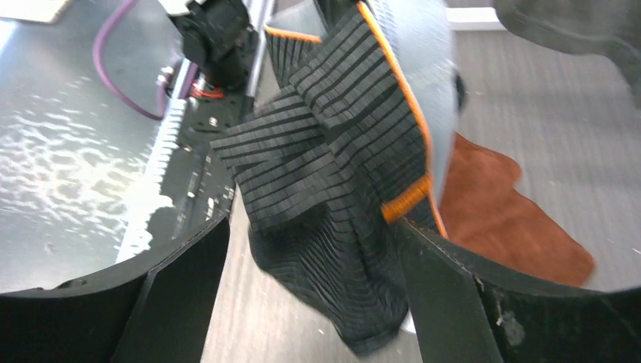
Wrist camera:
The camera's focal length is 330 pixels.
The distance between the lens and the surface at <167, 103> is 19.6 inches.
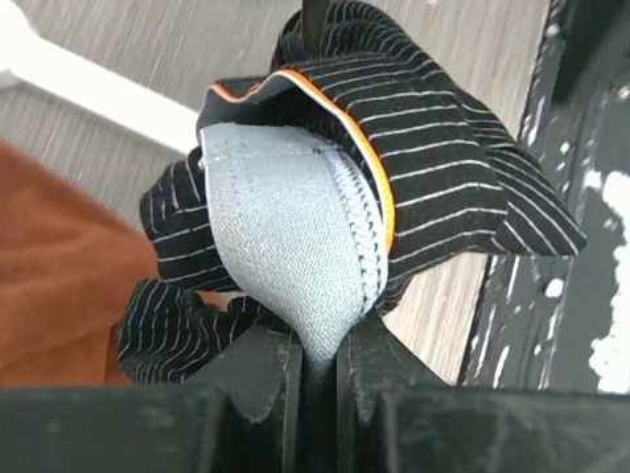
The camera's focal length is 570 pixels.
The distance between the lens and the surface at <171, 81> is 16.7 inches.
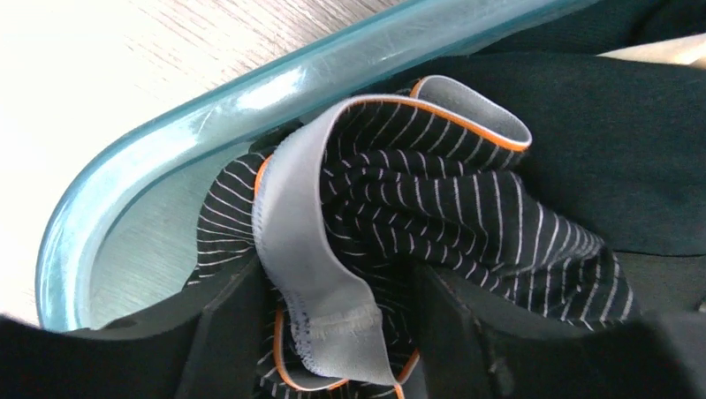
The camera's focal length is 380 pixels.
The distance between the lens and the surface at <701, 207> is 4.7 inches.
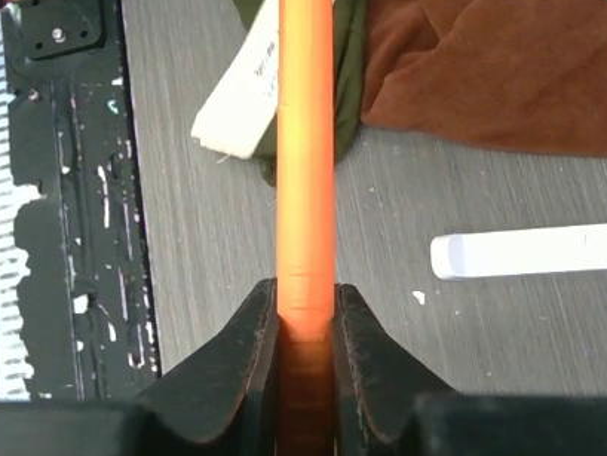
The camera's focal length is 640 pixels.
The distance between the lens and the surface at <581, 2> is 16.5 inches.
